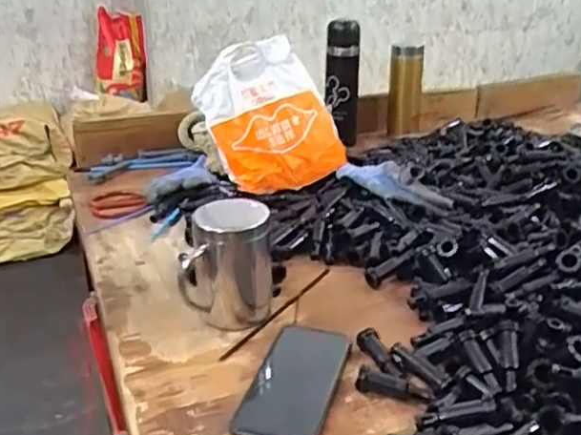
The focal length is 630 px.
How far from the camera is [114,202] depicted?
958mm

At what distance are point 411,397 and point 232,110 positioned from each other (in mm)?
503

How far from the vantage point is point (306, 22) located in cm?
285.2

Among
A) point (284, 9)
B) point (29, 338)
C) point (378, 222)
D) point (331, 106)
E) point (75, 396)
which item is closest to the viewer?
point (378, 222)

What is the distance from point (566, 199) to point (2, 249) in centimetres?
193.4

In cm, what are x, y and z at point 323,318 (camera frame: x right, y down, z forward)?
(3.6, 10.9, 68.6)

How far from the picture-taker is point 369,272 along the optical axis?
73.9 centimetres

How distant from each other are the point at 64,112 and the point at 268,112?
1.789m

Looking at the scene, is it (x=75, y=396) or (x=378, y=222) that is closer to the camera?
(x=378, y=222)

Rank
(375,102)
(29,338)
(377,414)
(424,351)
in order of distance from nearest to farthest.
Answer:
(377,414), (424,351), (375,102), (29,338)

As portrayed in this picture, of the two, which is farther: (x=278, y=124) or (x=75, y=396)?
(x=75, y=396)

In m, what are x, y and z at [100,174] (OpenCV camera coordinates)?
(-0.315, -0.072, 1.041)

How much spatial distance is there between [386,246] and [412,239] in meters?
0.033

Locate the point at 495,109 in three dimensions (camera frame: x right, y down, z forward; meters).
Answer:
(0.440, -0.232, 1.350)

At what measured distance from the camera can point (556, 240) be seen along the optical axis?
68.8cm

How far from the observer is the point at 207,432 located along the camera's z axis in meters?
0.529

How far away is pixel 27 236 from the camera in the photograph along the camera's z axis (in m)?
2.195

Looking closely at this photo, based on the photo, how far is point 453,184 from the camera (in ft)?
3.084

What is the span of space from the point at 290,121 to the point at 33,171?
1.468m

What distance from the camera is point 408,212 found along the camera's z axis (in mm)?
862

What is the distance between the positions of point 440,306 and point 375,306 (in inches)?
2.81

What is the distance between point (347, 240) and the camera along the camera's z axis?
2.612ft

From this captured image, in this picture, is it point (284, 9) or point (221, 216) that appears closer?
point (221, 216)
